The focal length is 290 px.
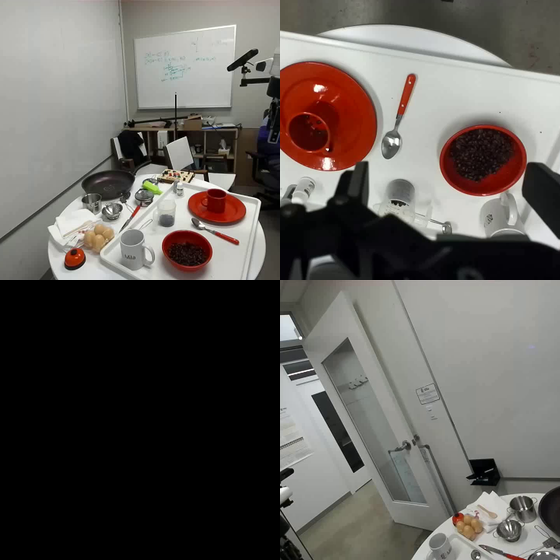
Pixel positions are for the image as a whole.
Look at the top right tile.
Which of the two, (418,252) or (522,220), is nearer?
(418,252)

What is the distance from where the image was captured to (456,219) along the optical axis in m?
0.73

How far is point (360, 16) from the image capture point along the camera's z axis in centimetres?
129.9

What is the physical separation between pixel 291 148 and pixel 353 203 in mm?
603

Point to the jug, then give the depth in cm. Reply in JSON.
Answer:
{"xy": [399, 194], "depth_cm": 63.0}

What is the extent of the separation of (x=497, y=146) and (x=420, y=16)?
2.960 feet

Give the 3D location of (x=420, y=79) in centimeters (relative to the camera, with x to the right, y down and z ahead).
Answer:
(-0.1, -11.9, 56.7)

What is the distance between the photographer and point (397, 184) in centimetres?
66.7

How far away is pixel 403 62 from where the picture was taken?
0.55m

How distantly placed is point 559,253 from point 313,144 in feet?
1.86

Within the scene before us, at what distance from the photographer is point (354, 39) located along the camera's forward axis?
0.54 meters

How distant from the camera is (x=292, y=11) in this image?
131.1 centimetres

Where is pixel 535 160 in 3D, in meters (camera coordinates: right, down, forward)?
(0.242, 0.043, 0.633)

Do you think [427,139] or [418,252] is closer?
[418,252]

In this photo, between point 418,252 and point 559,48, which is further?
point 559,48

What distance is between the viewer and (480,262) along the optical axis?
0.09 m

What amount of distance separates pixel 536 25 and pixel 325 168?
1.08 metres

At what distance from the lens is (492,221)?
2.080ft
